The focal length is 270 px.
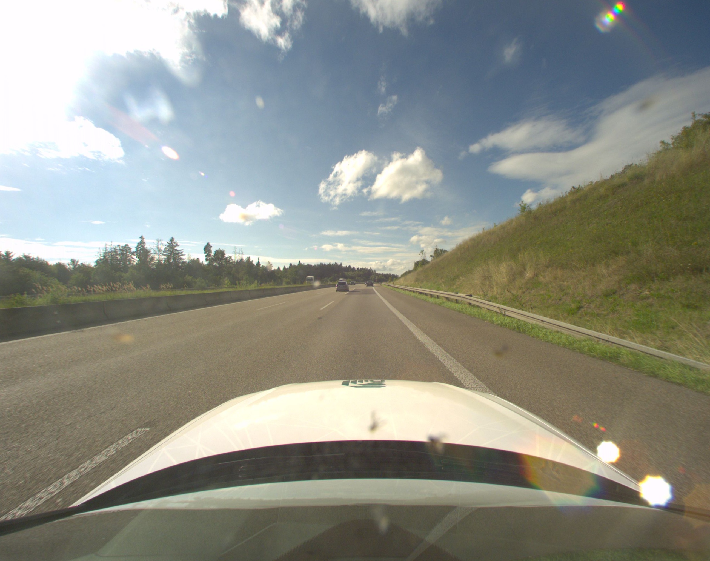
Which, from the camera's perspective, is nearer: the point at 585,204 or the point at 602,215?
the point at 602,215

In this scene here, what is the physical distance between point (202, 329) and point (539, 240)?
882 inches

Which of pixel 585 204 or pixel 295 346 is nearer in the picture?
pixel 295 346

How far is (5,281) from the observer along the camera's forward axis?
45827 millimetres

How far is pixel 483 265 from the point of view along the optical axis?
21259 mm

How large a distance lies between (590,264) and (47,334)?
20045 millimetres

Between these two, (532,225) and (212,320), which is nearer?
(212,320)

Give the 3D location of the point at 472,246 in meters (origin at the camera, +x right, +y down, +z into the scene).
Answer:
(15.60, -4.49, 36.96)

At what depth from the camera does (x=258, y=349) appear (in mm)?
6015

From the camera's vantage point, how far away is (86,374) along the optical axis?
451cm

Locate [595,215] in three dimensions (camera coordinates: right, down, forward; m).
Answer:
(15.15, -3.99, 17.06)

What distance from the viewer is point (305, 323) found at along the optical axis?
9.79 meters

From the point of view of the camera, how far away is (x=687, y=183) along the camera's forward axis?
12.7m

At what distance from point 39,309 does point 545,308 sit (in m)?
18.7

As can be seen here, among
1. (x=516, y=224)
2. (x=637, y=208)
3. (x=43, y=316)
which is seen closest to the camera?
(x=43, y=316)

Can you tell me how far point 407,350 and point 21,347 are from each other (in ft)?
30.9

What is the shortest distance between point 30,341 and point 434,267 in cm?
4447

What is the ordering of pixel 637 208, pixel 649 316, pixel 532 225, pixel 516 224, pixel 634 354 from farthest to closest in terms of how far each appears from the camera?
pixel 516 224
pixel 532 225
pixel 637 208
pixel 649 316
pixel 634 354

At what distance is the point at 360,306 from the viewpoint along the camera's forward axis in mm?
15993

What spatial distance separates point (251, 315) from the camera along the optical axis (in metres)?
12.3

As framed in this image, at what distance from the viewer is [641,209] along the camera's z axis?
1364 cm

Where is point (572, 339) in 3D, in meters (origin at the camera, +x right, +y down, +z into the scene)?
(4.77, 1.34, 5.98)

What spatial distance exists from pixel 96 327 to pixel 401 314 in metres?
11.4
